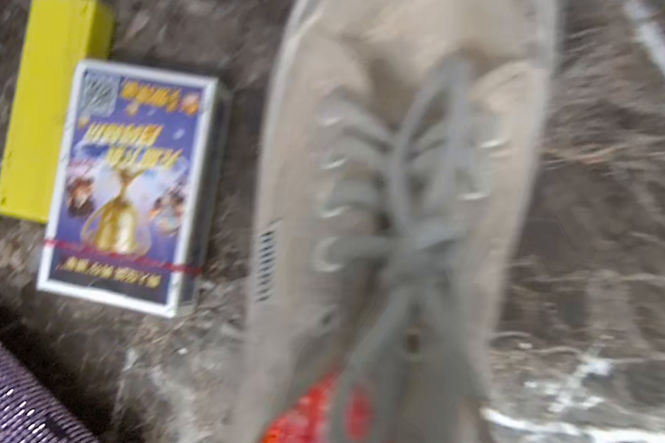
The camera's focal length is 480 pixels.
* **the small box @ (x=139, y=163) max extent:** 9 cm
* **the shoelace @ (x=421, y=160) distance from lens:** 13 cm
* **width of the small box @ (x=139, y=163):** 6 cm
